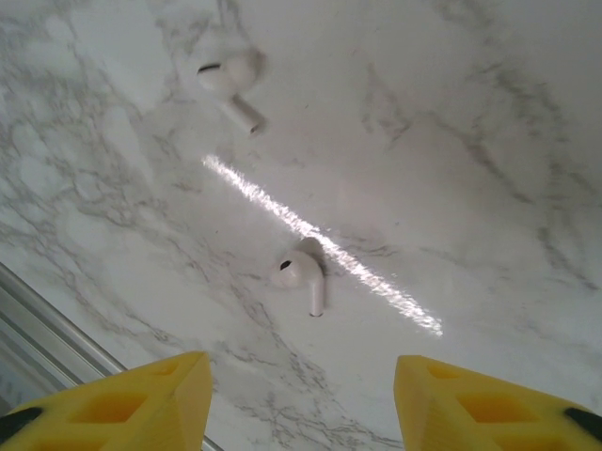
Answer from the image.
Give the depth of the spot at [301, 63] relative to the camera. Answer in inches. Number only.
5.5
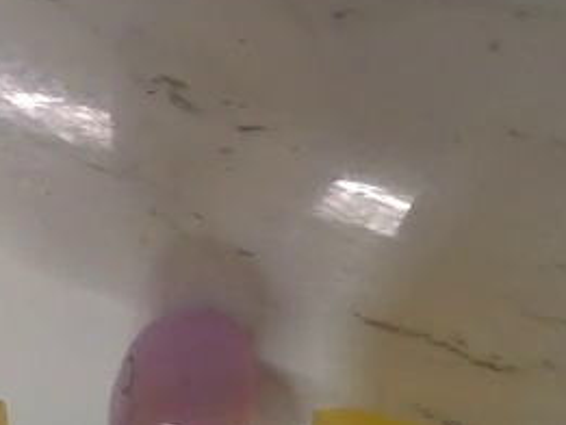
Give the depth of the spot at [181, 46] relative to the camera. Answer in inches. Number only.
3.2
